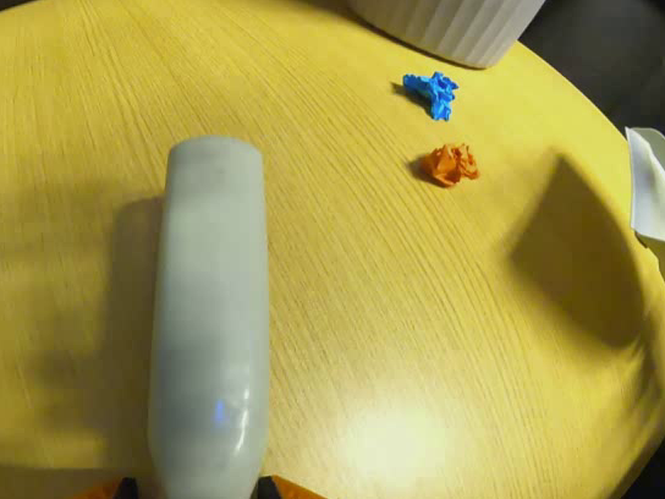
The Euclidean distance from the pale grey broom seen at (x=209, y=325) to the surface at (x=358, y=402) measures 90 millimetres.
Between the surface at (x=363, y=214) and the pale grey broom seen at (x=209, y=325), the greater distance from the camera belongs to the surface at (x=363, y=214).
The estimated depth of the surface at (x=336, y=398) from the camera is 156 millimetres.
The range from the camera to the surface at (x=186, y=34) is 233 millimetres.
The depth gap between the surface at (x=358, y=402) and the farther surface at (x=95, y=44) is 46 millimetres.
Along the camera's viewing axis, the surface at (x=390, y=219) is 210 millimetres out.
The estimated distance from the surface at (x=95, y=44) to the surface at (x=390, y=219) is 235 millimetres.
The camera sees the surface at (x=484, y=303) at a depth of 210 millimetres.
